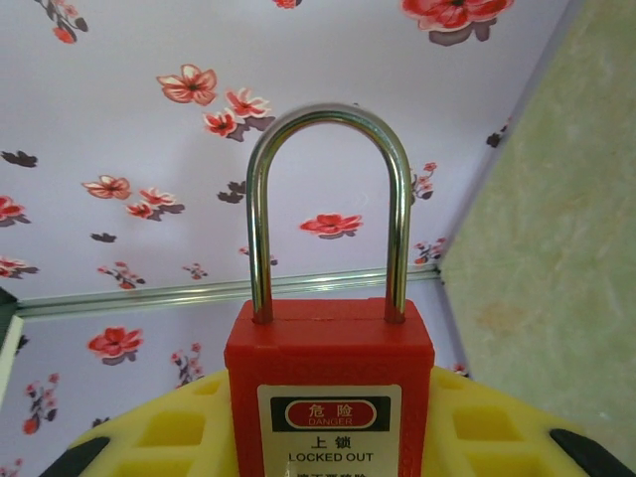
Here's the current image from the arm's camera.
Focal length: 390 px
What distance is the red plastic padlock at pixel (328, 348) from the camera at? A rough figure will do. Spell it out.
seven centimetres

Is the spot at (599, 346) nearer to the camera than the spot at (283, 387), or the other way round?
the spot at (283, 387)

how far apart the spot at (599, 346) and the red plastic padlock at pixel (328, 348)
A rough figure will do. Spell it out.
forty-four centimetres

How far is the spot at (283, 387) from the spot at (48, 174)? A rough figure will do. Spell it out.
sixty-four centimetres

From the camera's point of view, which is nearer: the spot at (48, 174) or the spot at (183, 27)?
the spot at (183, 27)

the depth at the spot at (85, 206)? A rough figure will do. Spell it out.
sixty-three centimetres

